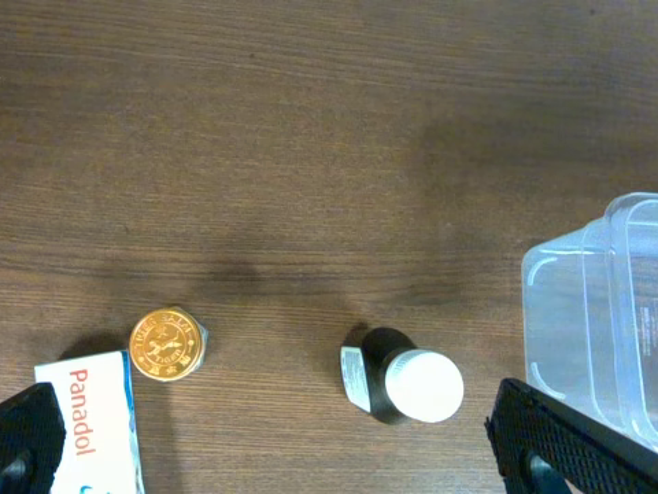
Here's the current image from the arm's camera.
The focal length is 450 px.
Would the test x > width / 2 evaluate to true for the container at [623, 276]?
Yes.
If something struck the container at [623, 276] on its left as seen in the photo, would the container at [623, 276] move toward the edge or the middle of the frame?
The edge.
